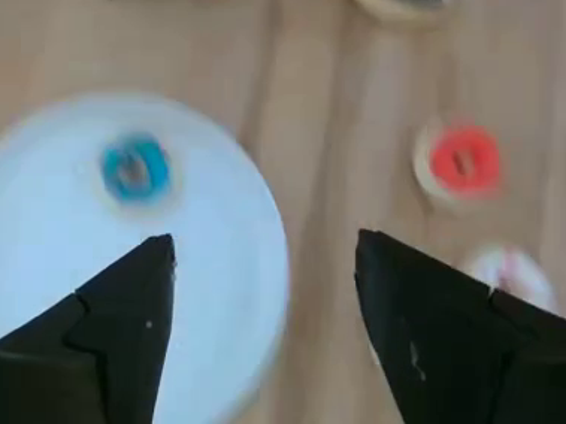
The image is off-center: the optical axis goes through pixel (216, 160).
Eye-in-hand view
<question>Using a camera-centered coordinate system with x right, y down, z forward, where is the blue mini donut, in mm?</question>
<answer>-47, 5, 282</answer>
